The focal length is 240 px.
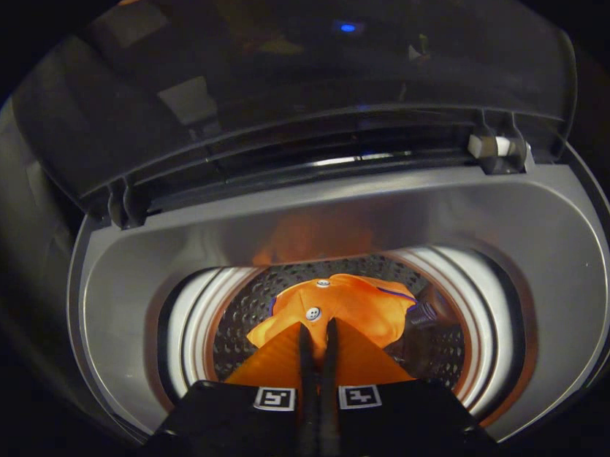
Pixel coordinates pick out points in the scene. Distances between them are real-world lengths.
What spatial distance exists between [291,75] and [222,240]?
10.5 cm

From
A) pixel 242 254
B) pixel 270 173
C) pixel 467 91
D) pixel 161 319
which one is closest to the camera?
pixel 467 91

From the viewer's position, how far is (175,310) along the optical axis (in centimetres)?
17.9

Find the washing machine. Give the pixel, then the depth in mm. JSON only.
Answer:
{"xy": [136, 279], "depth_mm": 147}

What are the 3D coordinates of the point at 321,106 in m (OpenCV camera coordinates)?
(0.007, -0.061, 0.092)

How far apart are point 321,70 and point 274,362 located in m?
0.145

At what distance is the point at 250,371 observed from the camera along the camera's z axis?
0.082m

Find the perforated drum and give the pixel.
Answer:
[253,308]

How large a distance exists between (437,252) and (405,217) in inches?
2.61

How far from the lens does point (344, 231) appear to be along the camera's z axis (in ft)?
0.405

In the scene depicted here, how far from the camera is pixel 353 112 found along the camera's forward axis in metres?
0.093

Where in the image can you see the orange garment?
(348, 308)

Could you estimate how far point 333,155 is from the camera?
114mm

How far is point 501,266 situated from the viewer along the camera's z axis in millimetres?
119

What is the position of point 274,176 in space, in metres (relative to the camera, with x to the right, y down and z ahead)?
(-0.016, -0.030, 0.119)

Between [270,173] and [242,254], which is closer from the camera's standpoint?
[270,173]

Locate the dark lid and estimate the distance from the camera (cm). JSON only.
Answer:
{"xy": [283, 67], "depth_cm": 7.6}

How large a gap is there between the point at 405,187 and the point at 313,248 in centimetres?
6.7

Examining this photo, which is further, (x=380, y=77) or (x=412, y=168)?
(x=412, y=168)

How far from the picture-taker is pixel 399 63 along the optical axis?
69mm

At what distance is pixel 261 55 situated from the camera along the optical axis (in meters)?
0.070
